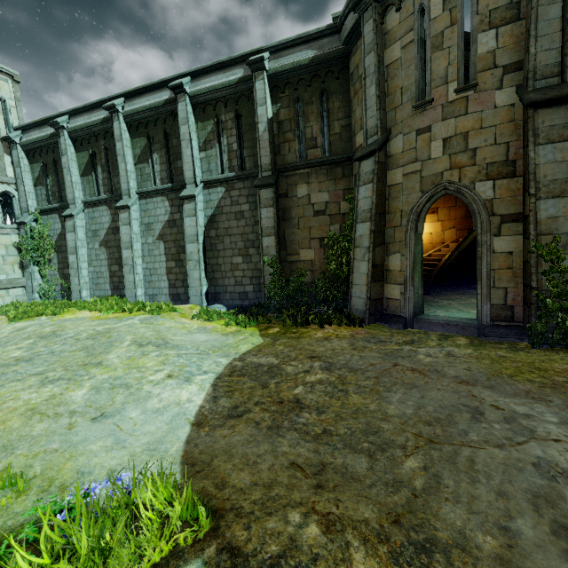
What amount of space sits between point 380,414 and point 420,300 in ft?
18.2

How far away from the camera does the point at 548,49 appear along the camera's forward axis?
621 cm

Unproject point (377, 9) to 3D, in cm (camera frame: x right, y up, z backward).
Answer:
(275, 805, -833)

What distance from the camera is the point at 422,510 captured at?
258 centimetres

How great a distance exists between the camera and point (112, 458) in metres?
3.39

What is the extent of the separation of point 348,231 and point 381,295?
2.85 meters

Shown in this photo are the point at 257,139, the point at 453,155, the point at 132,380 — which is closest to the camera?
the point at 132,380

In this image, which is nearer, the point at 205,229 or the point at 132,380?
the point at 132,380

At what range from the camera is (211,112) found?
1224 centimetres

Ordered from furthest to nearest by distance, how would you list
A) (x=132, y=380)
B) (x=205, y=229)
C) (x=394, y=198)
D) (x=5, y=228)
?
(x=5, y=228) > (x=205, y=229) > (x=394, y=198) > (x=132, y=380)

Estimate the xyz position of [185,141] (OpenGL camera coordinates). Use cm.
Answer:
(-431, 620, -1237)

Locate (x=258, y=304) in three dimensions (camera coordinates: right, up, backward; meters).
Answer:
(-1.06, -0.87, -11.89)

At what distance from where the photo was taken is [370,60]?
8.64 metres

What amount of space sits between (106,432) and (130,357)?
2.44 metres

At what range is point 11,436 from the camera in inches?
142

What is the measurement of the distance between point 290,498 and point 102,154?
56.4ft

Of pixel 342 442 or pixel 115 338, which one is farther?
pixel 115 338

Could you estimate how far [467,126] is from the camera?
722 cm

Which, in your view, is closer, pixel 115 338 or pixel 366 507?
pixel 366 507

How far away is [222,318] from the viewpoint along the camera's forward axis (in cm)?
1090

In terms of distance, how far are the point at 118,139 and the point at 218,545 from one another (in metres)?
16.1

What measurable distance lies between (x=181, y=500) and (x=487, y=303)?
7.78m

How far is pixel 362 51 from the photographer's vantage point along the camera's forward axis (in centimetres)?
884
